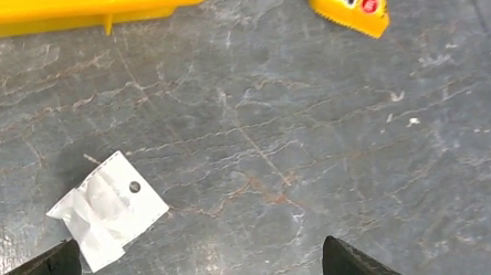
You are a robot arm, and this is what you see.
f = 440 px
If the robot kept only the right half of the image, would the small white packet seen at (114, 204) still be visible?
A) yes B) no
B
If the camera pans left, will the small white packet seen at (114, 204) drift toward the middle of the frame?
A) yes B) no
A
